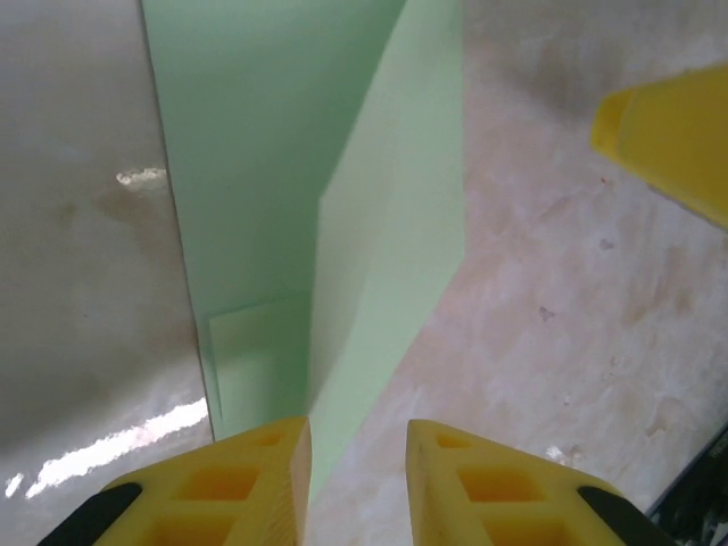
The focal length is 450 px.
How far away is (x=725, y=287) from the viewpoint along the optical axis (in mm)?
326

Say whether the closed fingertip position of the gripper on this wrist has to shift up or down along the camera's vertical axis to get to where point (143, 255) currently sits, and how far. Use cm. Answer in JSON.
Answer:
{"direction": "up", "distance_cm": 3.9}

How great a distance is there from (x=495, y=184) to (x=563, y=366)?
0.347 ft

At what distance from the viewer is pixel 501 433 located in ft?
0.645

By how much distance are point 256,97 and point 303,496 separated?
9.1cm

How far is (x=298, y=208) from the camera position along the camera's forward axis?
0.399 feet

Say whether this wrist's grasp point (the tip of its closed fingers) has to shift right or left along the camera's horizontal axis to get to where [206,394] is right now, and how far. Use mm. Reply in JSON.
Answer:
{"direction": "left", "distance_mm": 40}

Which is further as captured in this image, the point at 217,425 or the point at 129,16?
the point at 217,425

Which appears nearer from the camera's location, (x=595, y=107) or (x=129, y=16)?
(x=129, y=16)

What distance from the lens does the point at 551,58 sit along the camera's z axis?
0.169m

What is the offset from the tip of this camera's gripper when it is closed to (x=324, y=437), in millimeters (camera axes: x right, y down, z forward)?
(-11, 17, 48)

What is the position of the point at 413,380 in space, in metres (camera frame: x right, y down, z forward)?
(0.020, 0.037, 0.159)

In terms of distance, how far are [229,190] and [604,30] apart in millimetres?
175

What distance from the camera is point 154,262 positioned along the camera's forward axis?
0.103 m

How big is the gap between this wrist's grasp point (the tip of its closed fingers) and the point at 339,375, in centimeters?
4.7

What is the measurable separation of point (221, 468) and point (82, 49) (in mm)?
85

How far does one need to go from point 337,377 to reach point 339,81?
0.283 ft

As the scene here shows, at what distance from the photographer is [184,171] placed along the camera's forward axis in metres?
0.103

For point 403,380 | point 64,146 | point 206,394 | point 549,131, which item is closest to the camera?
point 64,146

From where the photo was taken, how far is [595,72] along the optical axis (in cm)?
18.7

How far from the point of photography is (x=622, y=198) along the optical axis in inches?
8.62

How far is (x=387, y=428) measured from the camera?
0.156 metres

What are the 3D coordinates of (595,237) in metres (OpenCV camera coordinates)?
(0.113, -0.019, 0.211)

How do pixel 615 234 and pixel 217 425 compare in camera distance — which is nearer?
pixel 217 425

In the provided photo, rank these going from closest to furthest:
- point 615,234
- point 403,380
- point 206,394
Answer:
point 206,394 → point 403,380 → point 615,234

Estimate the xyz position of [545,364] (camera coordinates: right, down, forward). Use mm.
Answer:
(87, 41, 206)

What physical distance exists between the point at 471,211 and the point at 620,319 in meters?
0.139
